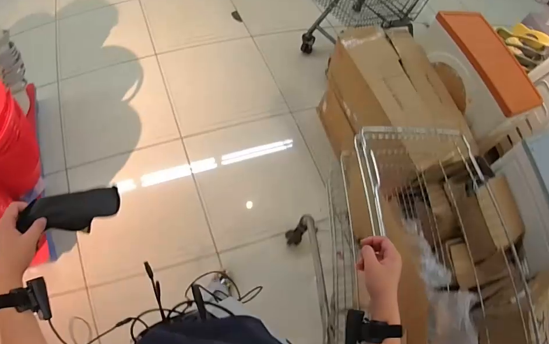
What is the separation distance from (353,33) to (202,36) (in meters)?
0.90

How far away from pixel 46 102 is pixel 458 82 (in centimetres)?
207.8

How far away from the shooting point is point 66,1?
6.572 ft

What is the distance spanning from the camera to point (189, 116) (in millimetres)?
1918

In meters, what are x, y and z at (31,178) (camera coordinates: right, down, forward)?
(-0.932, 0.018, 1.154)

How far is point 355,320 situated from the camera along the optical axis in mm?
562

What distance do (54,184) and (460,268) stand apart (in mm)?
1800

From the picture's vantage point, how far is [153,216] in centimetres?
149.9

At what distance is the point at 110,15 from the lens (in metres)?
1.97

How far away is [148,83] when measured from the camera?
5.936ft

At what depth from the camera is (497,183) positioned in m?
1.42

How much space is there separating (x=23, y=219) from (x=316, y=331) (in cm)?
116.6

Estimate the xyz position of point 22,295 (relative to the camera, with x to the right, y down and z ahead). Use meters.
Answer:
(-0.354, 0.179, 0.397)

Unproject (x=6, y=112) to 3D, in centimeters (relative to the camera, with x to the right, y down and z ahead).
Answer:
(-86.9, -21.1, 92.6)

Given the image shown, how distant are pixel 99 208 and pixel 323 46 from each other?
5.948 feet

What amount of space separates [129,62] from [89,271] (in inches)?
46.40

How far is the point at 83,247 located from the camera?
4.485 feet

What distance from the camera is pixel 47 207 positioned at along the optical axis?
1.628 feet
